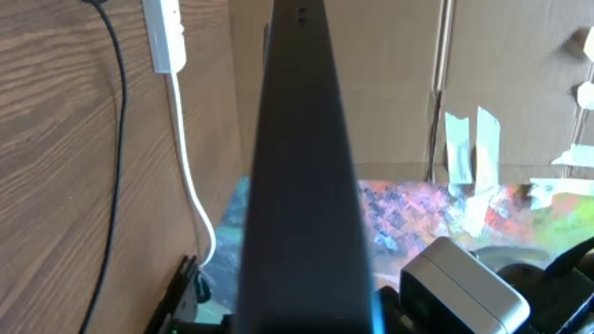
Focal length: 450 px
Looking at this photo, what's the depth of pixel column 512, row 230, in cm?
I'd say 106.2 centimetres.
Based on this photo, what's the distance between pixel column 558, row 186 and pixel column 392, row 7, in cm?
Estimated: 55.4 centimetres.
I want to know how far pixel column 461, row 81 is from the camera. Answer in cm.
91.8 centimetres from the camera.
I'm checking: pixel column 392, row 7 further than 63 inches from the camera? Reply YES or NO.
NO
